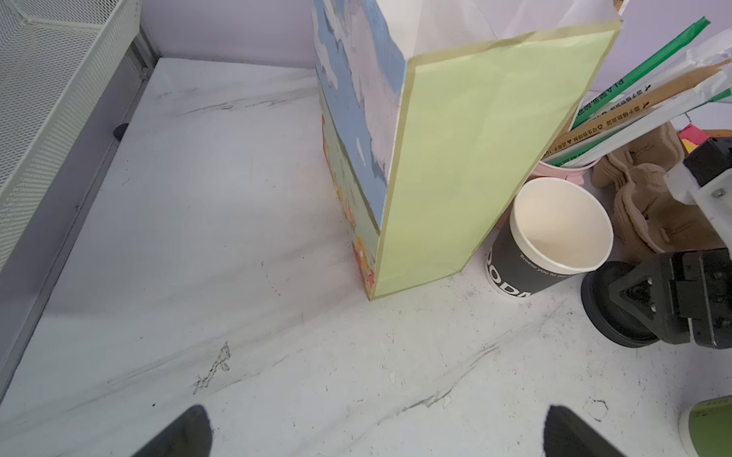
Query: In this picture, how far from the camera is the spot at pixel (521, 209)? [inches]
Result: around 12.2 in
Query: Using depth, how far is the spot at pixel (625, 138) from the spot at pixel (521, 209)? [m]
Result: around 0.106 m
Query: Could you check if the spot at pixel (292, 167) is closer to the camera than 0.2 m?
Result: no
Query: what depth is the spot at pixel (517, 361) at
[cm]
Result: around 33.3 cm
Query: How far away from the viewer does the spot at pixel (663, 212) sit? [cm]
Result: around 38.3 cm
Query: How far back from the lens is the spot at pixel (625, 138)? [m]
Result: around 0.291 m
